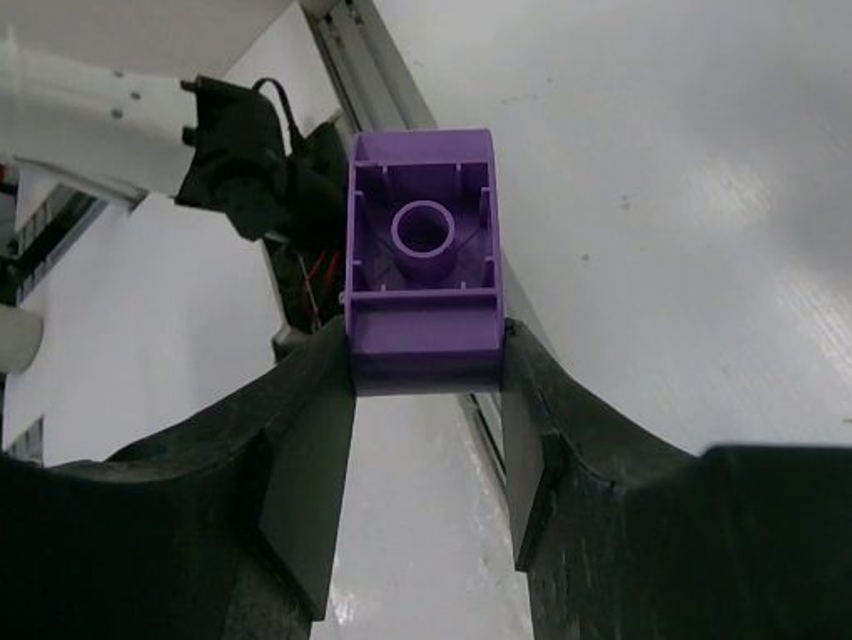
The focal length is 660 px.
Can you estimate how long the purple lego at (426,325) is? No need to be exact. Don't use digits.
Two inches.
